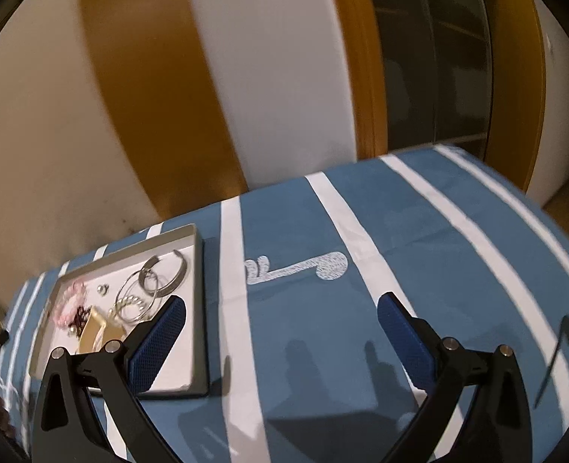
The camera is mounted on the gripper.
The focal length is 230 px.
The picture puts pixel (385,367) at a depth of 5.1 inches.
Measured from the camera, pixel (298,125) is 12.8 inches away.
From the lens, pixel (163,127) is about 10.5 inches away.
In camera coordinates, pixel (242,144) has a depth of 12.7 inches.
